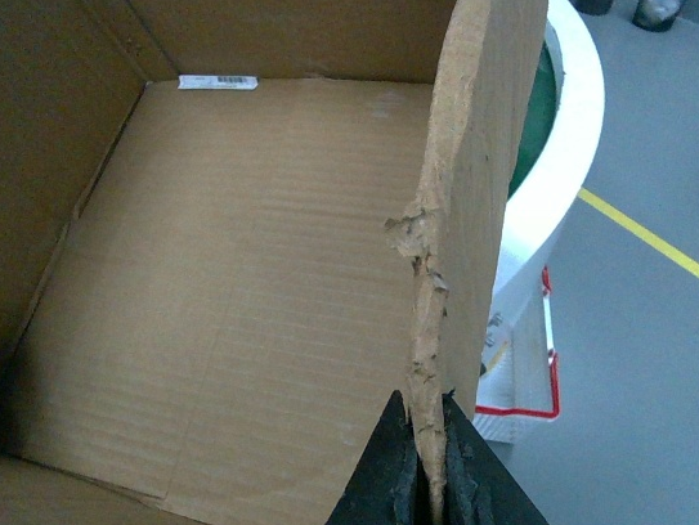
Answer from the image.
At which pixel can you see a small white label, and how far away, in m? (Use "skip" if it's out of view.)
(216, 82), 0.400 m
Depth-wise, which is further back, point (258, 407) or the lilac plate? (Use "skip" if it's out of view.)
skip
